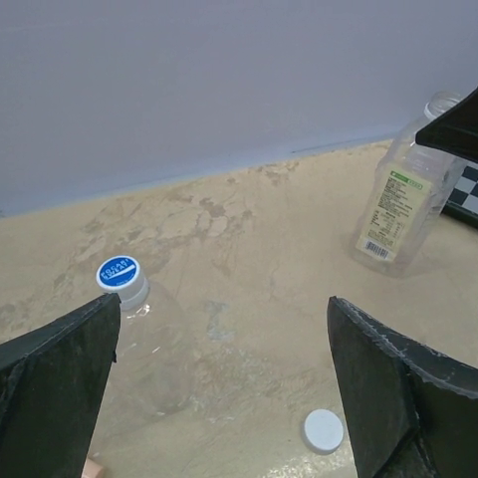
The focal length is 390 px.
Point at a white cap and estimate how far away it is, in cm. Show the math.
Pixel: (119, 274)
Endpoints: (105, 261), (144, 300)
Apparent size = sqrt((144 - 105)^2 + (300 - 261)^2) = 55 px
Real size: about 3.8 cm
Depth = focal length * real size / apparent size = 390 * 3.8 / 55 = 26.9 cm
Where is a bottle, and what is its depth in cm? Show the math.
Pixel: (418, 176)
Endpoints: (380, 162), (447, 199)
Apparent size = sqrt((447 - 380)^2 + (199 - 162)^2) = 77 px
Real size: about 8.3 cm
Depth = focal length * real size / apparent size = 390 * 8.3 / 77 = 42.0 cm
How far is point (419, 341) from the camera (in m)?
0.455
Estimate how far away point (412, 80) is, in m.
0.688
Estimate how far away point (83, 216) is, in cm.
58.0
